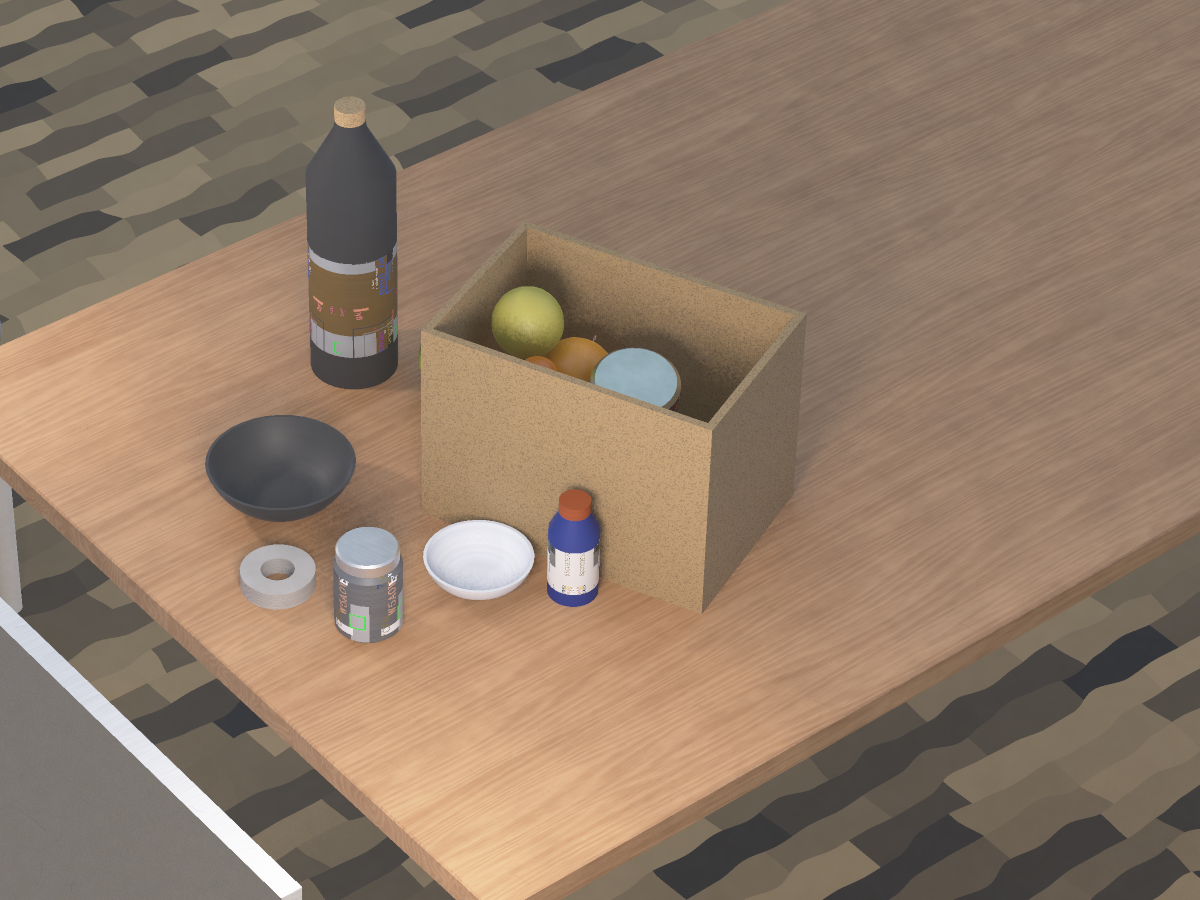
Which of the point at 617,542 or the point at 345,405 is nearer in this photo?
the point at 617,542

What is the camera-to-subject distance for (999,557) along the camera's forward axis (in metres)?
3.621

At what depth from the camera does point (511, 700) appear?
11.314 ft

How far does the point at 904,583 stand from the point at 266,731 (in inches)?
54.94

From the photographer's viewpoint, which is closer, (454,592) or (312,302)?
(454,592)

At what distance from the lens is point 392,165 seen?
3681mm

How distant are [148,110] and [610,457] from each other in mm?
2505

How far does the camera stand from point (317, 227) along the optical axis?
145.11 inches

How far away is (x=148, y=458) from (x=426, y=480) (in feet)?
0.942

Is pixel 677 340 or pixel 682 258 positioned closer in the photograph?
pixel 677 340

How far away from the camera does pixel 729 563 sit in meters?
3.573

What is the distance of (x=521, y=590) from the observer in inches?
140.39

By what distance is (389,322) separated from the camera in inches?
148.30

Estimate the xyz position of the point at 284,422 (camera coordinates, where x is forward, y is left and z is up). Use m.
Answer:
(3.689, 0.306, 0.027)

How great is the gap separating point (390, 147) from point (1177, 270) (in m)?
2.028

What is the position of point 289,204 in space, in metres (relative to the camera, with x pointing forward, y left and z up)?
(5.651, 0.461, 0.365)

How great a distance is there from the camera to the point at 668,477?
346.6 centimetres
